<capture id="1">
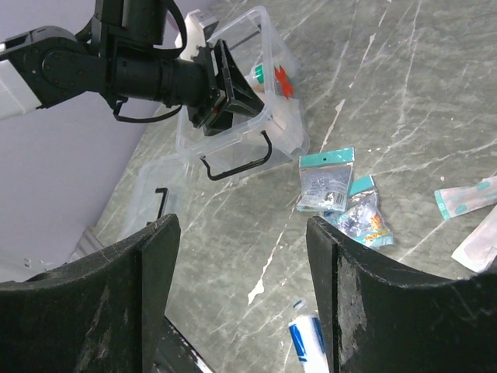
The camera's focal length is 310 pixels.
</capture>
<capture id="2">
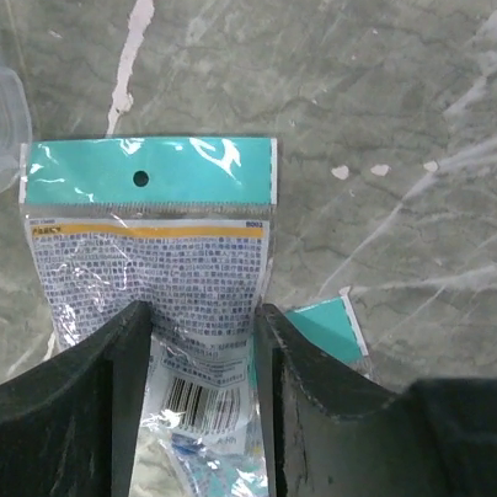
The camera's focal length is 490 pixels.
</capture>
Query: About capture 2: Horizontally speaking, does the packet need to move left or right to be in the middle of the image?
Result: right
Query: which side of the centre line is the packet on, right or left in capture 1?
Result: right
